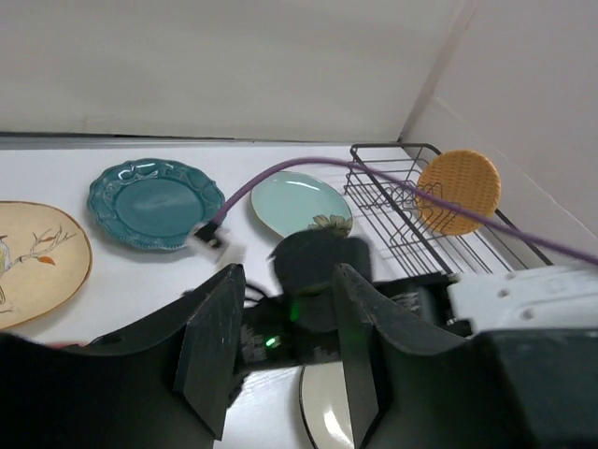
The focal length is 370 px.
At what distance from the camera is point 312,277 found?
9.43 inches

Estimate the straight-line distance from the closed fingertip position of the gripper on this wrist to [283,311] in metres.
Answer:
0.162

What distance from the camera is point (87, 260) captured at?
466mm

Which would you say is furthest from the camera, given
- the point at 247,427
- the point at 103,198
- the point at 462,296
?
the point at 103,198

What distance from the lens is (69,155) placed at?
0.603 metres

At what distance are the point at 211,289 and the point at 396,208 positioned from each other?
641 millimetres

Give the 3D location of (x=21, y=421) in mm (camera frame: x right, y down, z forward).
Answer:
(-30, 20, 38)

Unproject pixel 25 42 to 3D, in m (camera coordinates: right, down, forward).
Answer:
(-0.397, -0.269, 0.521)

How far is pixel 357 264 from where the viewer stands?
24.1cm

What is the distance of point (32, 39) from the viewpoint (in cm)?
52.2

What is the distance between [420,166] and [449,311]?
0.800 meters

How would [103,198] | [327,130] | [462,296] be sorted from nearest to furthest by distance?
[462,296]
[103,198]
[327,130]

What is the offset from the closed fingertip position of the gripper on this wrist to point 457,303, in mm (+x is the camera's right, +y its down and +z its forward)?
(124, 40, 127)

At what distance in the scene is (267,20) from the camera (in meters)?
0.655

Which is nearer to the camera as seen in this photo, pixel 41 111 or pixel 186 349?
pixel 186 349

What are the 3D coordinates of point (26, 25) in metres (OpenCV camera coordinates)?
(-0.386, -0.286, 0.509)

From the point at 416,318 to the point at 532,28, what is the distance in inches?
35.76

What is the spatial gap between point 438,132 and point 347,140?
0.811 ft

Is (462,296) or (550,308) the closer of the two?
(550,308)

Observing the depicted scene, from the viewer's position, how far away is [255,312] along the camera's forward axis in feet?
1.004

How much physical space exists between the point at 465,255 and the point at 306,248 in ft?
2.065

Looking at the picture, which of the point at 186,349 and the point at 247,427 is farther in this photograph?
the point at 247,427

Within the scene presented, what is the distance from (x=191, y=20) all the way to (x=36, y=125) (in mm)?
313

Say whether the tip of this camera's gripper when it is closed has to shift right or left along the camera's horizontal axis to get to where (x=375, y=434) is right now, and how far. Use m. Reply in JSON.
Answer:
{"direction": "right", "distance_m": 0.022}

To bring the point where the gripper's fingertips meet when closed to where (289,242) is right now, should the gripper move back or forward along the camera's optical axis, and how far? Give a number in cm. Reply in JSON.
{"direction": "forward", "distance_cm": 11.6}

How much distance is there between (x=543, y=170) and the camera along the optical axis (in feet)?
2.550

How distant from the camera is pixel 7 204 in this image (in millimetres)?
476
